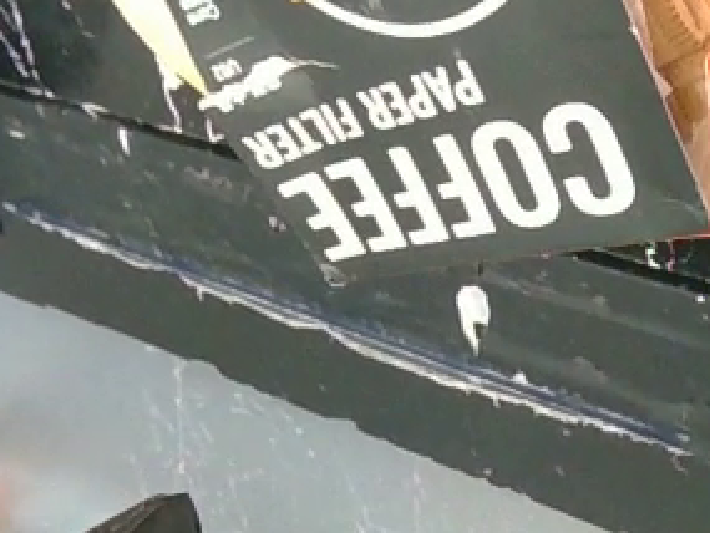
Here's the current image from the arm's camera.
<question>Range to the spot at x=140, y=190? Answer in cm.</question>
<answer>Approx. 47 cm.</answer>
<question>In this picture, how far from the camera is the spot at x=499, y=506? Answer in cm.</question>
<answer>Approx. 43 cm.</answer>
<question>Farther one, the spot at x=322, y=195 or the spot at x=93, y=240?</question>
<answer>The spot at x=93, y=240.</answer>
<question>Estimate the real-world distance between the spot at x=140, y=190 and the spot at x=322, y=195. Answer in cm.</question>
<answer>Approx. 18 cm.</answer>
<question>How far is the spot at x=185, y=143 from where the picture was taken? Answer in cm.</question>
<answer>Approx. 44 cm.</answer>
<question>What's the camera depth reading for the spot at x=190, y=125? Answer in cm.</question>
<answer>Approx. 42 cm.</answer>
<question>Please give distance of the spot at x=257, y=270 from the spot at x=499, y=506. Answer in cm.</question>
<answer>Approx. 14 cm.</answer>
